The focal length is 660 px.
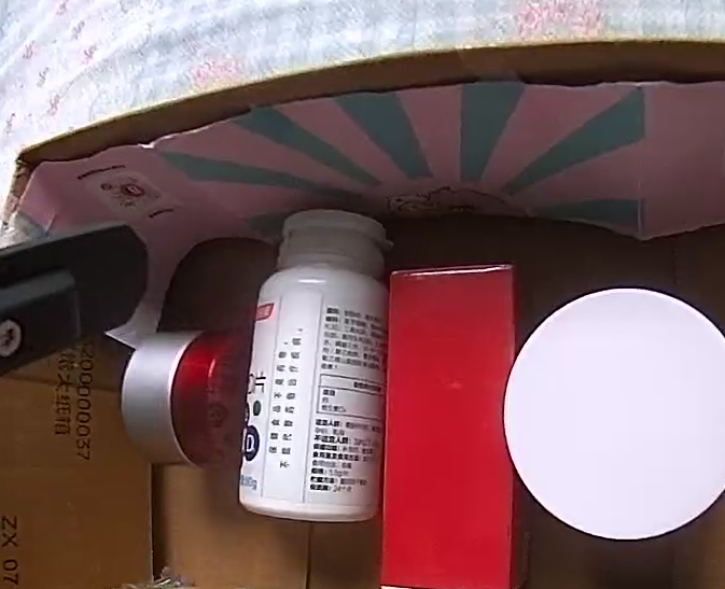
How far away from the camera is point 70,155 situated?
8.77 inches

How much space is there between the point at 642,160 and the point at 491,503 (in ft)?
0.361

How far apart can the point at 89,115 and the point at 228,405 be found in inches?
9.12

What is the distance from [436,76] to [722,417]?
116 millimetres

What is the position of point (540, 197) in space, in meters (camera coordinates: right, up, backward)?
(0.059, 0.034, -0.216)

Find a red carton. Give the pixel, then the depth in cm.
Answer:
(450, 434), 19.5 cm

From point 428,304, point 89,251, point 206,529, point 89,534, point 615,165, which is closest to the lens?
point 89,251

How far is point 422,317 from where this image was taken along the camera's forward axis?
0.686 ft

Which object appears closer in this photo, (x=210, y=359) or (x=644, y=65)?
(x=644, y=65)

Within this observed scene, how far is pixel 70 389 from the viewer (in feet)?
0.783

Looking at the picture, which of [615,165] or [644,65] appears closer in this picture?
[644,65]

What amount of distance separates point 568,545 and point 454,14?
228 millimetres

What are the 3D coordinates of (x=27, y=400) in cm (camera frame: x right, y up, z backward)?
(-12.4, -3.4, -22.0)

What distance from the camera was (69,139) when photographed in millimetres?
214

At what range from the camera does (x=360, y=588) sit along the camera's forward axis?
23.2cm

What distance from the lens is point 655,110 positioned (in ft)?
0.506

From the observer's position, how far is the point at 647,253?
219mm

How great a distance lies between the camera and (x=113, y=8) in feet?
1.277

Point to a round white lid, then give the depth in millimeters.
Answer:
(628, 412), 163 millimeters

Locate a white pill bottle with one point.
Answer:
[321, 380]
